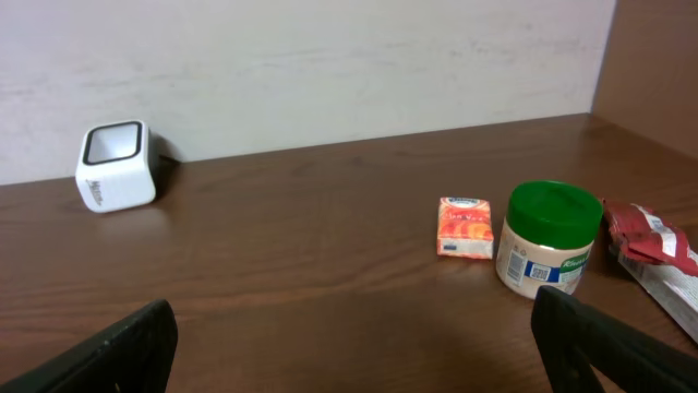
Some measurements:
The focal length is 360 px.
What is the remaining forward travel for the fingers to reach the red packet (inches)?
Approx. 6.6 inches
What is the remaining forward travel for the fingers to reach the green lid (inches)?
Approx. 6.3 inches
What is the remaining forward travel for the fingers to reach the small orange box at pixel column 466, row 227 (inches)?
Approx. 9.1 inches
sideways offset the green lid vs gripper
Give it in inches.
6.0 inches right
Quick one: lateral offset from the jaws to the red packet (inches)?
9.4 inches right
how far left-right is the small orange box relative to the hand
Give it in inches.
4.6 inches right
